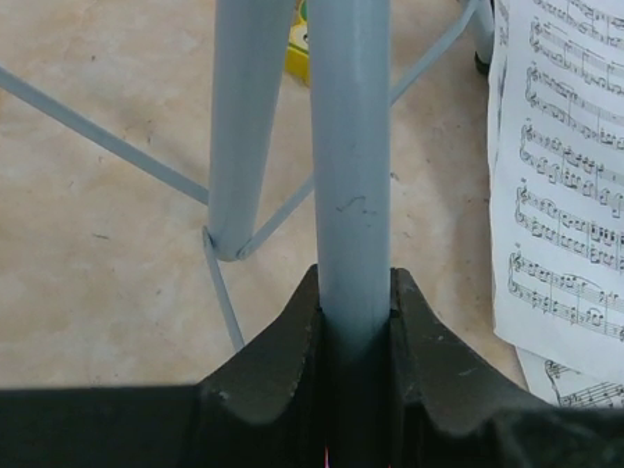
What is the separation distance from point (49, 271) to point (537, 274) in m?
0.24

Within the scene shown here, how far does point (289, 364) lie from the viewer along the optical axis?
0.09m

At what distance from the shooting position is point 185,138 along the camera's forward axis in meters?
0.33

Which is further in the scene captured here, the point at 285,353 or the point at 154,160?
the point at 154,160

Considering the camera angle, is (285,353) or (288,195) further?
(288,195)

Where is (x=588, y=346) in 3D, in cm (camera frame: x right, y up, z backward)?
(14.6, -6.0, -30.8)

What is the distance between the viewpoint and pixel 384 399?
0.11m

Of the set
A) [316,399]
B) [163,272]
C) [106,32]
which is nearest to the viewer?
[316,399]

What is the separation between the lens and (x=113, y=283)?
0.29 metres

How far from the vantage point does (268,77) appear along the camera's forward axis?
0.524 feet

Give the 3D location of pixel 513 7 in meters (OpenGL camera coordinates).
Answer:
(0.136, 0.153, -0.388)

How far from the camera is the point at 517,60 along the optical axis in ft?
1.22

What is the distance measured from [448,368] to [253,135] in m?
0.11

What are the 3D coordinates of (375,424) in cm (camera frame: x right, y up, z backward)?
(1.2, -3.5, -11.1)

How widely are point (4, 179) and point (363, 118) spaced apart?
0.851 feet

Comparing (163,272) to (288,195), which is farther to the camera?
(288,195)

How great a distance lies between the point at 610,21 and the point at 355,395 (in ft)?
1.32

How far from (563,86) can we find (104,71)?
0.28m

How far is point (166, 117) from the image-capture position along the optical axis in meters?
0.33

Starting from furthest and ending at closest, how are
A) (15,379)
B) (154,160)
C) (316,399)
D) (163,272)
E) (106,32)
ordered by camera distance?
(106,32), (154,160), (163,272), (15,379), (316,399)

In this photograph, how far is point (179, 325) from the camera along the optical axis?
0.28m

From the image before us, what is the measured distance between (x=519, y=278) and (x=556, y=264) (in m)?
0.03

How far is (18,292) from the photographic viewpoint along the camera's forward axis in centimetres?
27.7
